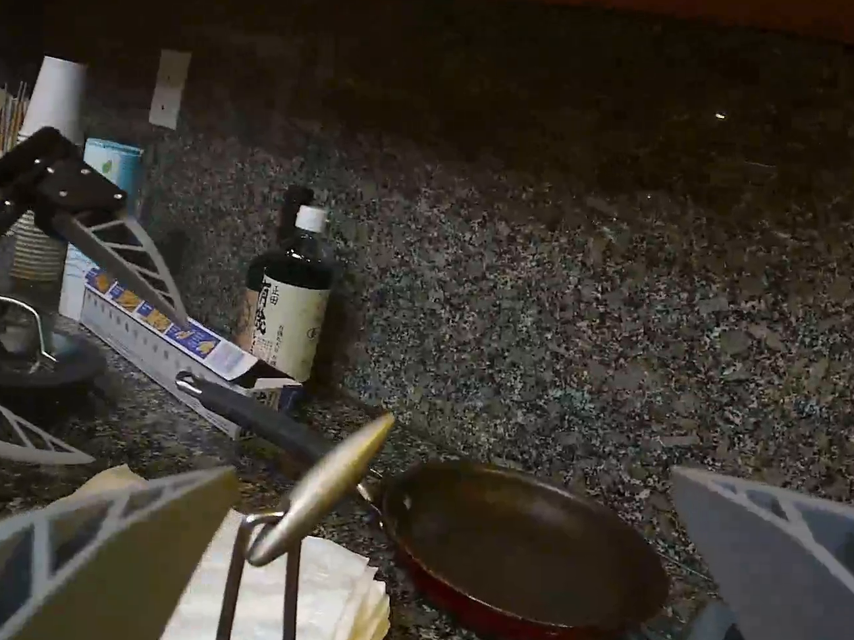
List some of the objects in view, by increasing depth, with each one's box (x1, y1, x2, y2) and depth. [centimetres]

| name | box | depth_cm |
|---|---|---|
| cardboard wrap box | [79, 267, 302, 438] | 62.3 |
| dark glass bottle | [246, 205, 336, 381] | 63.0 |
| blue canister | [83, 138, 142, 199] | 70.8 |
| stacked paper cups | [12, 56, 87, 283] | 76.9 |
| white wall outlet | [149, 49, 191, 129] | 89.3 |

